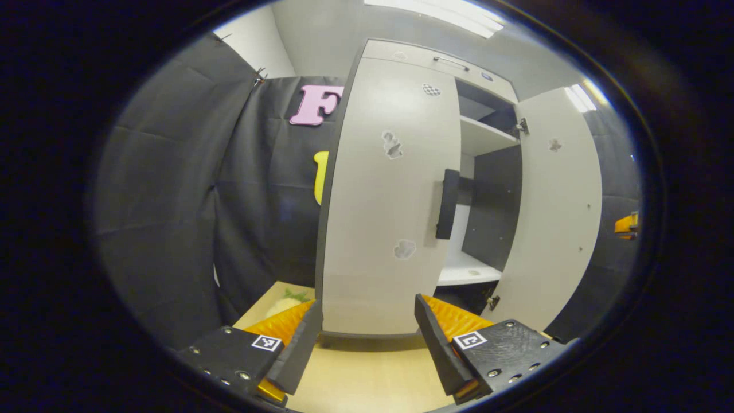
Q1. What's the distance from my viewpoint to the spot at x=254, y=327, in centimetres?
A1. 7.9 cm

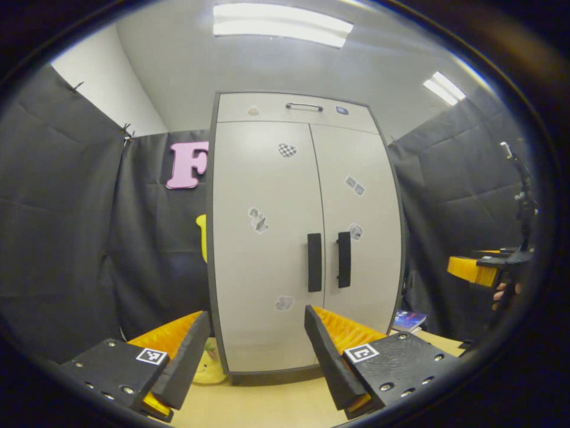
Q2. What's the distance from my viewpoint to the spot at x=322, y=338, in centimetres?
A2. 9.4 cm

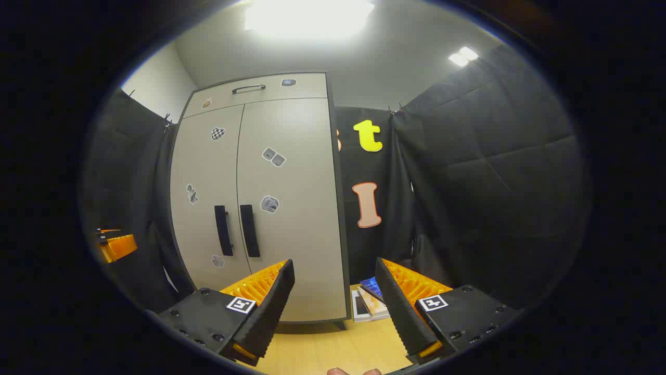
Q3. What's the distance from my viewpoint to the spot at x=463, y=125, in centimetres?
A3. 56.8 cm

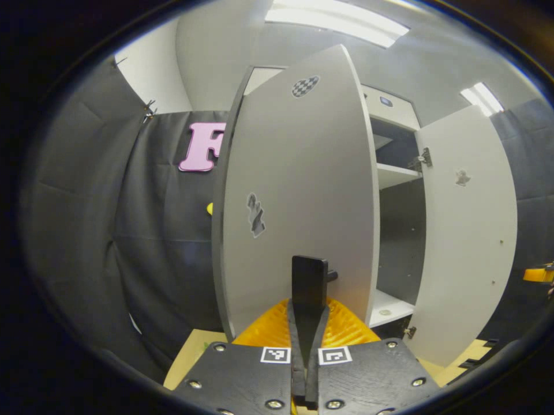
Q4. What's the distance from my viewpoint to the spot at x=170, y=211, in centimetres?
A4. 58.9 cm

